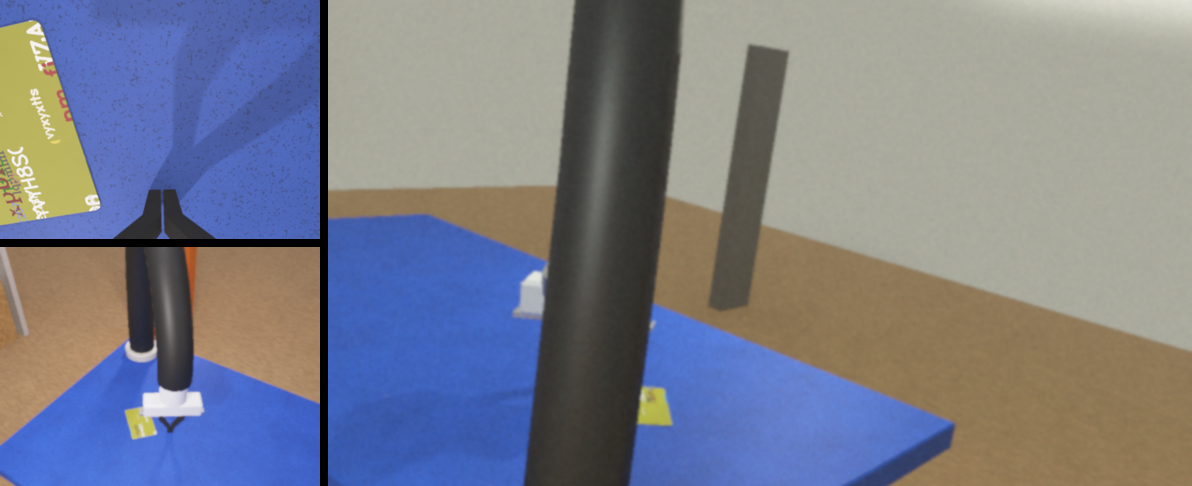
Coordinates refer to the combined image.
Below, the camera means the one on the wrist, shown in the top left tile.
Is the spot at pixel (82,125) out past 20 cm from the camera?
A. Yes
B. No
B

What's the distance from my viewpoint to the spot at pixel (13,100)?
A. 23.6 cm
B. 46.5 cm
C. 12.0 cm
C

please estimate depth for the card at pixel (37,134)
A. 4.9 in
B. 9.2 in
A

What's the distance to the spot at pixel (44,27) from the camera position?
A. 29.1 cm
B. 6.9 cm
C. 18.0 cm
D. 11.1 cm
D

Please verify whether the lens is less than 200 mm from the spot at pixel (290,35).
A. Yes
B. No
A

